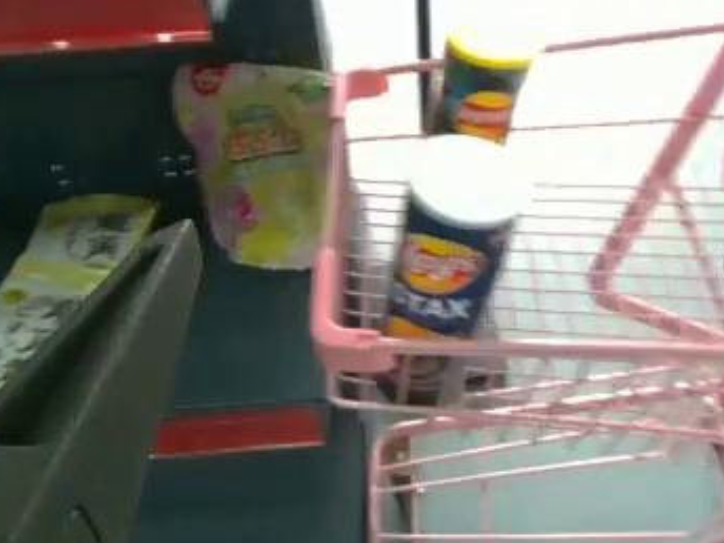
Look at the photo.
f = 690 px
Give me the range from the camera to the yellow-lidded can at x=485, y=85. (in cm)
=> Maybe 48.0 cm.
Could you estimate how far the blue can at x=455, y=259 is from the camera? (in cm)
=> It's about 39.2 cm away.
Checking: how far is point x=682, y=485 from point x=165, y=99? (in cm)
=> Straight line: 89.6 cm.
